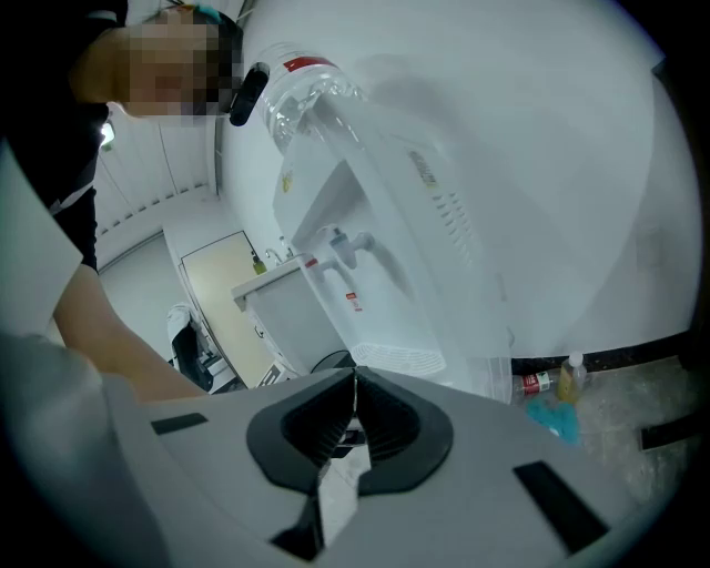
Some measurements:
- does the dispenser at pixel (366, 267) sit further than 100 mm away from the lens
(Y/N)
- Y
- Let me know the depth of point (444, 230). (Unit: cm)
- 20.5 cm
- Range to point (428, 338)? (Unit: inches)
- 9.2 in
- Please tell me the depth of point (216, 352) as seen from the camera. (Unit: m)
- 1.747 m
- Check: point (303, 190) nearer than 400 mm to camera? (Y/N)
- Y
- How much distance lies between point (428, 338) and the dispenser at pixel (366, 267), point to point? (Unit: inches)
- 5.7 in
